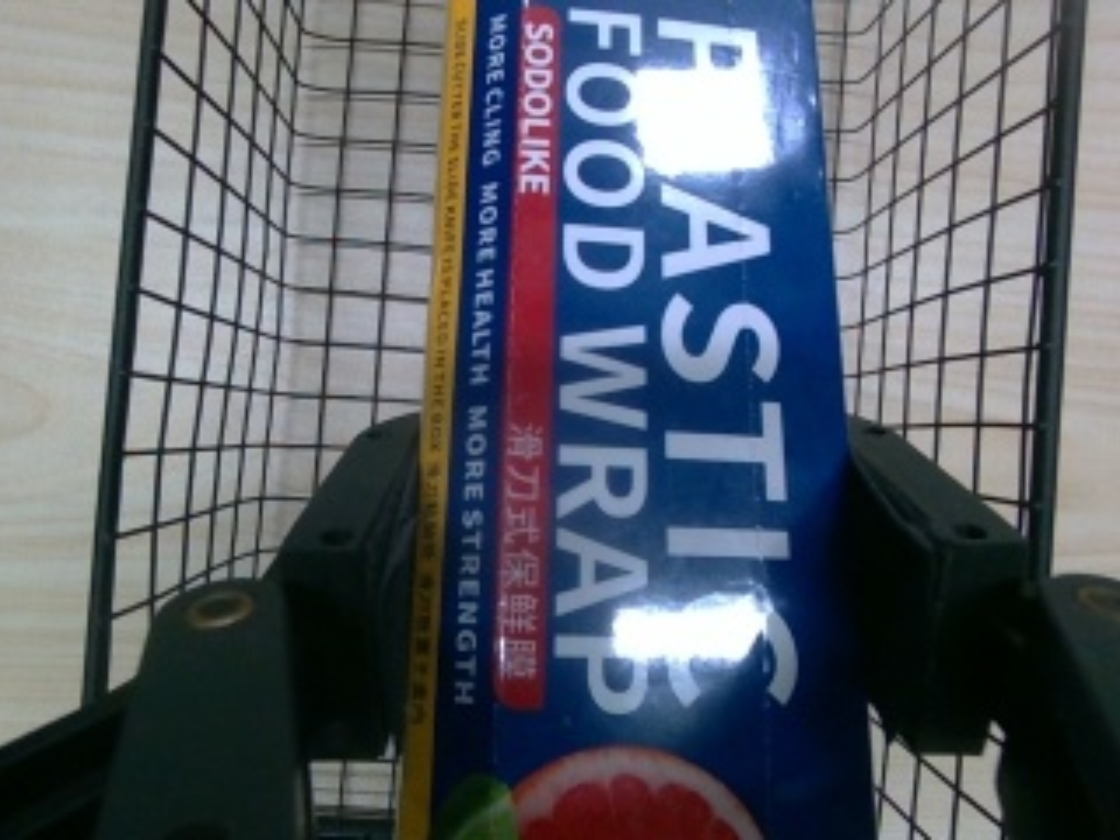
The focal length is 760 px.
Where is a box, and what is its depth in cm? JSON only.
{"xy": [635, 705], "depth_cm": 7.6}
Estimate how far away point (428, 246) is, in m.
0.195
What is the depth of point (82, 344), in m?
0.190
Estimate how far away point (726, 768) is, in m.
0.075
